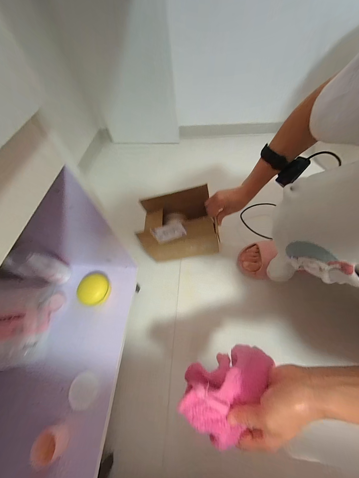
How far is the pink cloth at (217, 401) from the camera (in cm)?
28.0
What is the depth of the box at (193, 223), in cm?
49.8
